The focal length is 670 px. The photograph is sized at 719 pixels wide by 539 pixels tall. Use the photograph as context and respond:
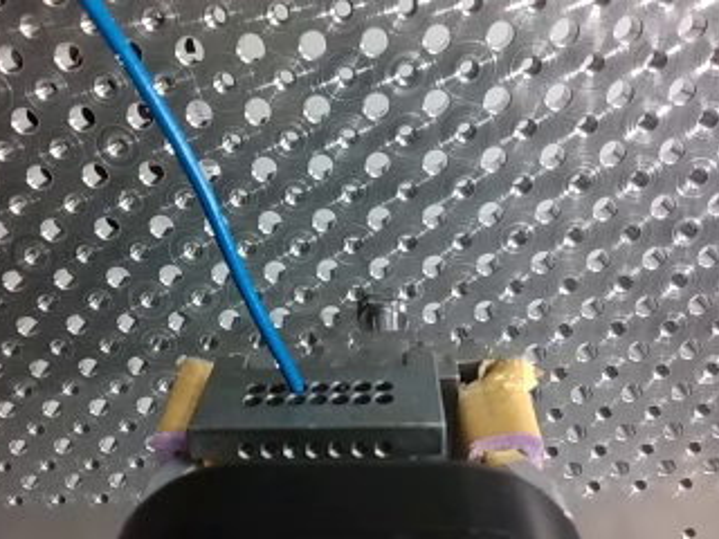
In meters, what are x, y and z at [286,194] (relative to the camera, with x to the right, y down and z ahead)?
(-0.025, -0.026, 0.230)

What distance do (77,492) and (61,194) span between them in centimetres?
13.6

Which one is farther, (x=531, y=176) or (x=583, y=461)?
(x=583, y=461)

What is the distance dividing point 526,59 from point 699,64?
2.04 inches

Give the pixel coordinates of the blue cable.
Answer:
(201, 192)

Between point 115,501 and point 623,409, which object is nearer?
point 623,409

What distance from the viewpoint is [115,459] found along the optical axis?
279 mm

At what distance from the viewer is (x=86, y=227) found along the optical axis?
23.6 centimetres

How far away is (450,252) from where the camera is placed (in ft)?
0.79

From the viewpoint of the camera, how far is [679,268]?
243 millimetres

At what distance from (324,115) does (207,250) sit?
6.3 centimetres

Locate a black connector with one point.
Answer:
(313, 396)

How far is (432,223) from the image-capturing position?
0.23 meters

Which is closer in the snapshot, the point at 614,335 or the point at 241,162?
the point at 241,162

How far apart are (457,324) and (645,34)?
0.11m

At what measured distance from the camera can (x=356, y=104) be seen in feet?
0.71

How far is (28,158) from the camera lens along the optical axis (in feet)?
0.74

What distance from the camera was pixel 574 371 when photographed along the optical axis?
0.859 feet

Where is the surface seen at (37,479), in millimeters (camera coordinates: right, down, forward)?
(-138, 90, 284)
